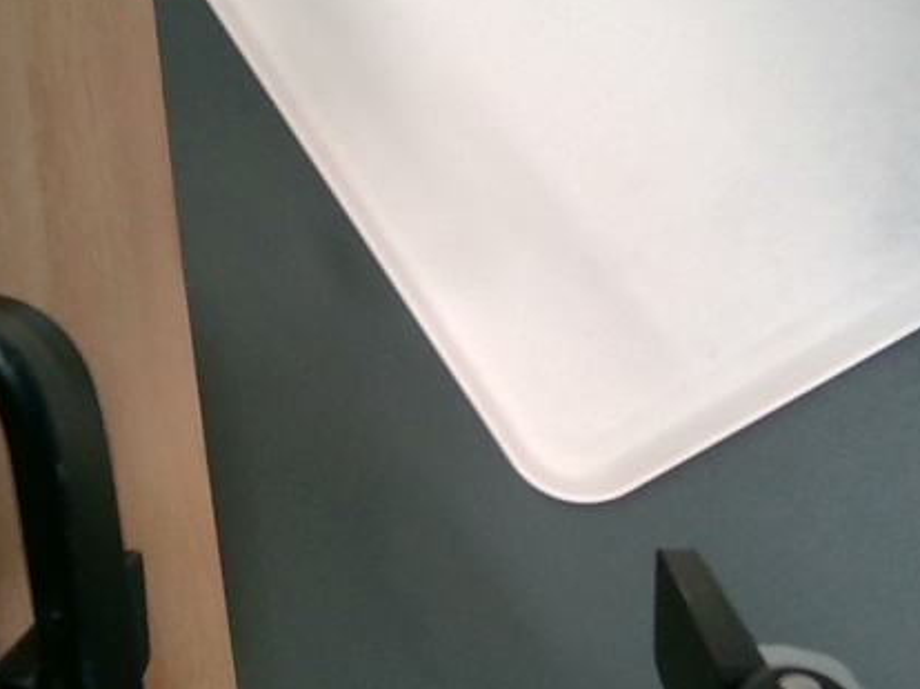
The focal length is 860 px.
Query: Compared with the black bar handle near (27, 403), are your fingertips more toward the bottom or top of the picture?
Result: bottom
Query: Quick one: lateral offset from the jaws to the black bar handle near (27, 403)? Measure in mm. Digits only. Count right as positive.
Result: -44
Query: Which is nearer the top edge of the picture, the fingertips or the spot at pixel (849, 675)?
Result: the fingertips
